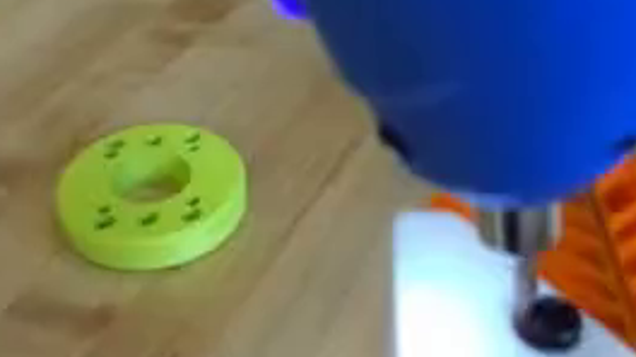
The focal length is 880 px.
Roughly how far is the spot at pixel [377, 266] from the spot at pixel [316, 201] in the actual scene? No need to be exact.
5 cm.
Could you estimate how far the spot at pixel [316, 201] is from the camera? No need to be exact.
43 cm.
depth check: the spot at pixel [61, 276] vs the spot at pixel [191, 3], which is farther
The spot at pixel [191, 3].
Determine whether the spot at pixel [15, 355] is positioned at a distance of less than 60 cm from the camera. Write 1 for yes and 0 for no.
1
From where this photo was taken, how far away is the spot at pixel [490, 148]? No need to be exact.
8 cm.
